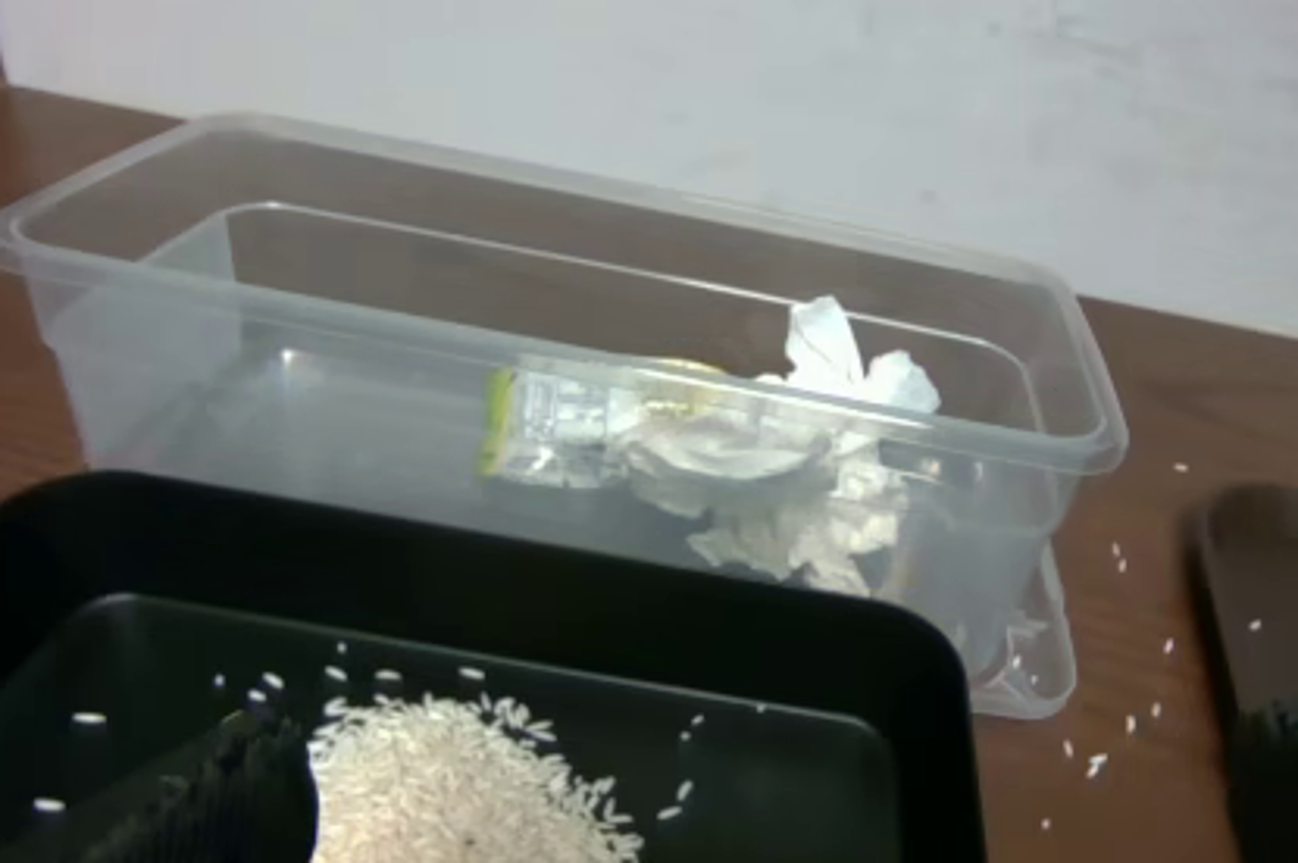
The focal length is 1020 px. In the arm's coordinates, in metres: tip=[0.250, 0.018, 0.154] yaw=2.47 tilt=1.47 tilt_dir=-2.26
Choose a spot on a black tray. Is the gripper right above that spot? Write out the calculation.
Black tray: pixel (136, 586)
Going straight down, the gripper lands: below the picture
Gap right in the picture ~ -0.161 m
Gap up in the picture ~ 0.164 m
Picture right, in the arm's axes = (cos(yaw), sin(yaw)) = (cos(2.47), sin(2.47)) = (-0.783, 0.622)
Picture up, in the arm's axes = (-sin(yaw), cos(yaw)) = (-0.622, -0.783)
Move = gap right * picture right + gap up * picture up = -0.161 * (-0.783, 0.622) + 0.164 * (-0.622, -0.783) = (0.024, -0.229) m
Goal = tip + move = (0.250, 0.018) + (0.024, -0.229) = (0.274, -0.211) m
Length of the move = sqrt(0.024**2 + (-0.229)**2) = 0.230 m
Lined up (within 0.02 m)? 0.230 >= 0.02, so no
